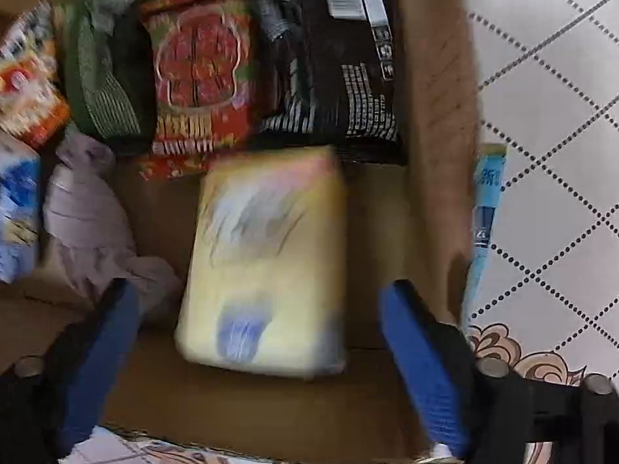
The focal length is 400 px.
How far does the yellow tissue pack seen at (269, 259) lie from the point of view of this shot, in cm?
17.4 centimeters
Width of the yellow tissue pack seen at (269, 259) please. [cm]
7.2 centimeters
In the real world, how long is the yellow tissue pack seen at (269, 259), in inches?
4.1 inches
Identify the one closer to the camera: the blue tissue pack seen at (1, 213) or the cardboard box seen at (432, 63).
the cardboard box
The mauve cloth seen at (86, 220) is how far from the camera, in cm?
21.4 centimeters
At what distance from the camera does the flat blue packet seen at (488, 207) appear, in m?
0.177 meters
